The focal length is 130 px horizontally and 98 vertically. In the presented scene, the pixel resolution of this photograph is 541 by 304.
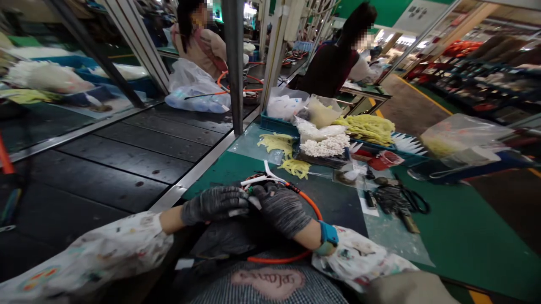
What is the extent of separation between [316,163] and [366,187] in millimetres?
201

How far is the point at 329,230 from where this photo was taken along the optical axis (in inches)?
9.23

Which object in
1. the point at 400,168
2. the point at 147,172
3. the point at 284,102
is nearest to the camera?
the point at 147,172

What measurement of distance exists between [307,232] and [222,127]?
1.834 ft

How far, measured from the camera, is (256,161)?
0.47 meters

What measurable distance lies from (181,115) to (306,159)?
2.013 ft

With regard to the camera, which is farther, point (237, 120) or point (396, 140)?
point (396, 140)

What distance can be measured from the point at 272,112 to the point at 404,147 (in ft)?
1.94

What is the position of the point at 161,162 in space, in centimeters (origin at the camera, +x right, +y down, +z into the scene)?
(-34.3, 4.3, 42.6)

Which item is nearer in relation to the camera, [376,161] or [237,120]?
[237,120]

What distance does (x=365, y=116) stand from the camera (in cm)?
55.1

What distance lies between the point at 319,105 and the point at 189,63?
0.66 meters

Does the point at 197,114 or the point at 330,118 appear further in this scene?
the point at 197,114

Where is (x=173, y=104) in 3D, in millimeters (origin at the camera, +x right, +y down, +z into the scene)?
(-438, -299, 612)

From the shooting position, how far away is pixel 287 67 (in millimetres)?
1538

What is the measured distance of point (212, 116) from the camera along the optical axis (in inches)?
25.22

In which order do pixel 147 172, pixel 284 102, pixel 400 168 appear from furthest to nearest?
pixel 400 168 → pixel 284 102 → pixel 147 172

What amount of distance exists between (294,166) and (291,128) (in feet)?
0.80

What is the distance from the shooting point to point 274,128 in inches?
23.67

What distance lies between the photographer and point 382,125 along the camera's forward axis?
1.795 ft

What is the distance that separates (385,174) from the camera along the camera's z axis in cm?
53.8

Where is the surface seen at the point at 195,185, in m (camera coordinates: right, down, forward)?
(-0.213, 0.127, 0.385)

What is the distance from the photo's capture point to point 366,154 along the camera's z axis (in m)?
0.56
